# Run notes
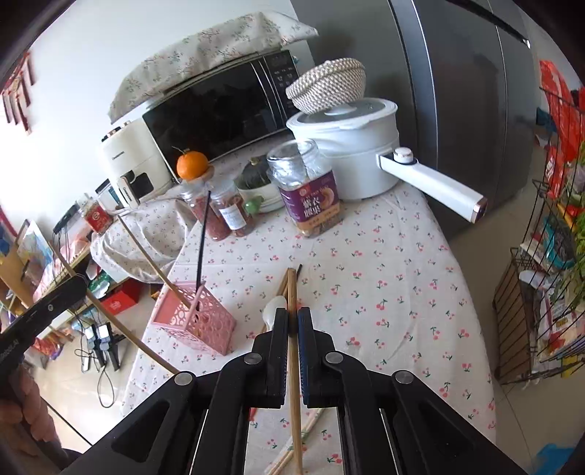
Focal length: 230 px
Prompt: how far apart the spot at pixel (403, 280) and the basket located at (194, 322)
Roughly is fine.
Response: approximately 29cm

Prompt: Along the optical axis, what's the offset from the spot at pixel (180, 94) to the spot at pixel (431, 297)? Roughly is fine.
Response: approximately -15cm

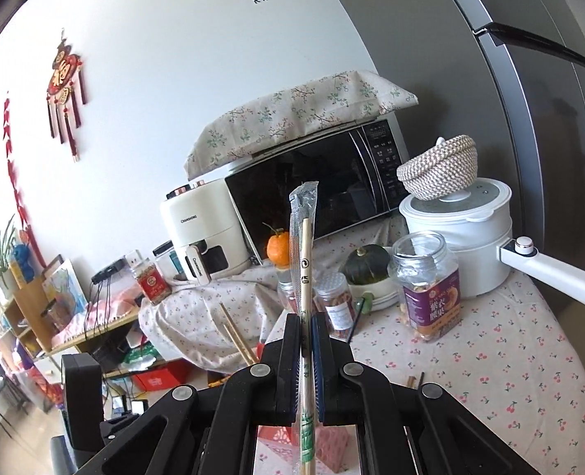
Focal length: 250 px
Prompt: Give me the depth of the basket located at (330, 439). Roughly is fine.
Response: approximately 21cm

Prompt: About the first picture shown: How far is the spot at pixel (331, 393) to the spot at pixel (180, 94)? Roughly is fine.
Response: approximately 67cm

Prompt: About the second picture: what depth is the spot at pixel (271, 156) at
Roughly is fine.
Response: approximately 59cm

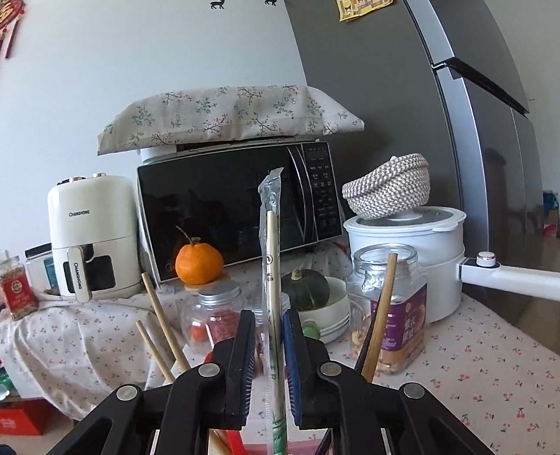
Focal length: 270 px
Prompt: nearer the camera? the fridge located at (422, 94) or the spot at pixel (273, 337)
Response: the spot at pixel (273, 337)

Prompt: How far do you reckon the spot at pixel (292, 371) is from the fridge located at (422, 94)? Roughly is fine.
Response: approximately 67cm

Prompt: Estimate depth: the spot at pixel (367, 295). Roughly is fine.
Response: approximately 32cm

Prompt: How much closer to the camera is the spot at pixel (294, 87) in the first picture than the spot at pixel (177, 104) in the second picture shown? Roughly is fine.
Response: 48cm

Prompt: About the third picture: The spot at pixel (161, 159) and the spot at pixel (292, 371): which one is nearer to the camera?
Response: the spot at pixel (292, 371)

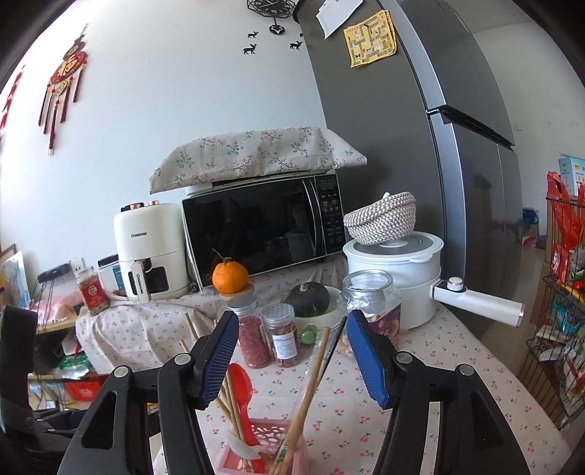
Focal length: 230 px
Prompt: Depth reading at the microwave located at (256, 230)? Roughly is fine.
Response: approximately 59cm

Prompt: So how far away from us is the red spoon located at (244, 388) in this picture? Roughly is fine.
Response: approximately 18cm

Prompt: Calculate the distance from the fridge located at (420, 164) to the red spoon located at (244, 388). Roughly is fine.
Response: approximately 64cm

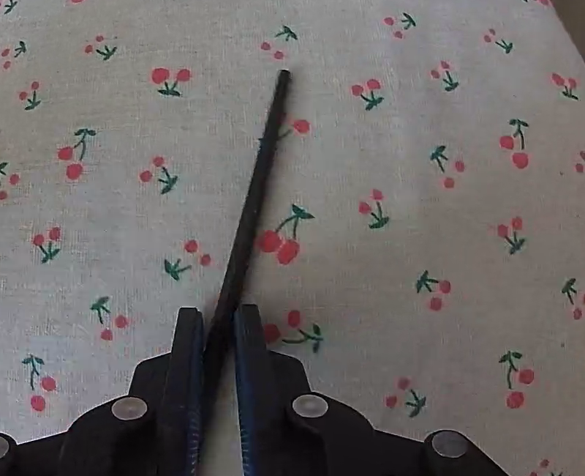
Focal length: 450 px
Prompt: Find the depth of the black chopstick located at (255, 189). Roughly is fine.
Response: approximately 13cm

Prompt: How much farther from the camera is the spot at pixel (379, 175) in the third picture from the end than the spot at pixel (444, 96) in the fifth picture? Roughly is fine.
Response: 27cm

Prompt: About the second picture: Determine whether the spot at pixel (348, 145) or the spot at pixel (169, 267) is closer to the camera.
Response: the spot at pixel (348, 145)

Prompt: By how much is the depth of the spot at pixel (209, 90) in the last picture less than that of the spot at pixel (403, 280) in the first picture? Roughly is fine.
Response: 16cm

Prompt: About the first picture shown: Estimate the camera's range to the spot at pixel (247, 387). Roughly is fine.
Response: approximately 7cm

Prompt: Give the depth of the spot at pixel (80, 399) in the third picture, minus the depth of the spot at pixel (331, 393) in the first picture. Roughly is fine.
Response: 33cm

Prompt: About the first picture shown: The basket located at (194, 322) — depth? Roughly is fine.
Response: approximately 26cm

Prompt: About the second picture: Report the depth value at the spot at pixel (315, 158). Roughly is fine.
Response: approximately 59cm

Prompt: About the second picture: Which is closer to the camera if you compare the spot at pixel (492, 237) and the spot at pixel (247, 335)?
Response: the spot at pixel (492, 237)

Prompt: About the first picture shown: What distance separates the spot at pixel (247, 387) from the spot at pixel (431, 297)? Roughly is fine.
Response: approximately 29cm

